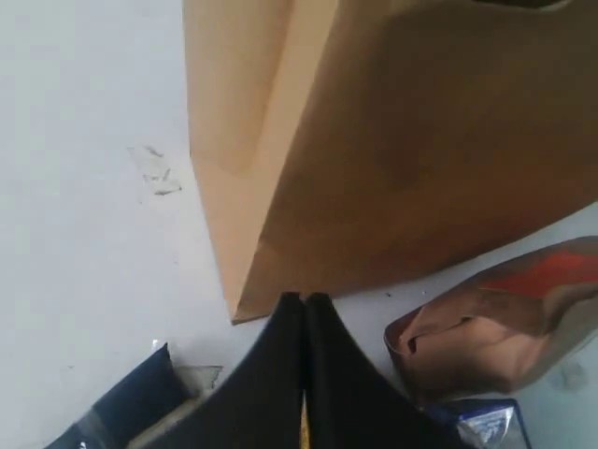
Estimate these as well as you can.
Q1. Test item: indicate whether the pouch at (505, 327) is located left or right of the gripper.
A1. right

Q2. Moving forward 18 cm along where it's aimed, does the hand stay short of the pouch at (505, 327)?
A2. No

Q3. wrist view, fingers at the pouch at (505, 327), up or down?
A3. down

